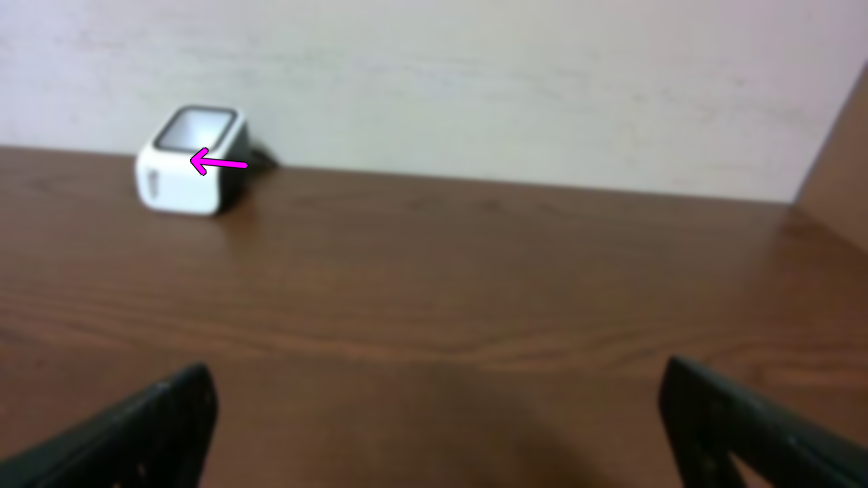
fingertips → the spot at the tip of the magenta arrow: 43.6 centimetres
